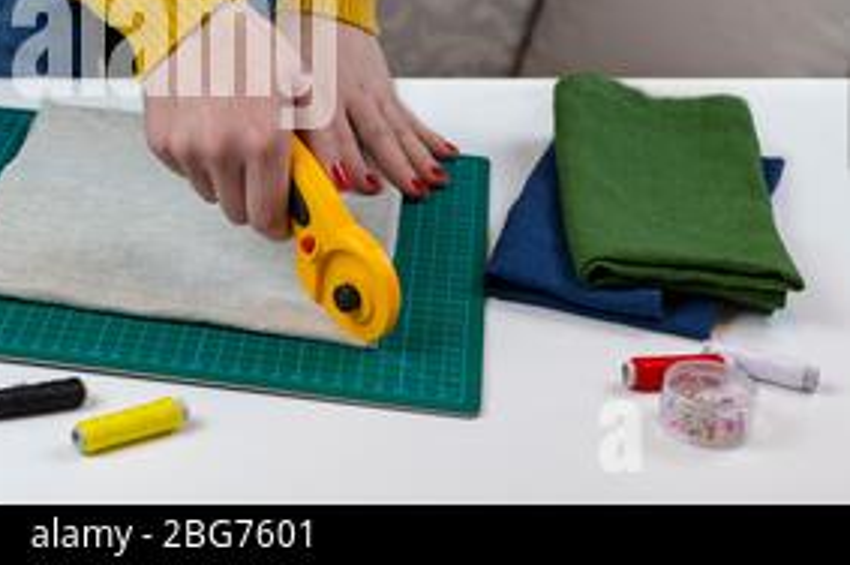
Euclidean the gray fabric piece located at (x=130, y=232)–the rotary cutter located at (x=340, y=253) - 0.2 metres.
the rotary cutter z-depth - 1.9 metres.
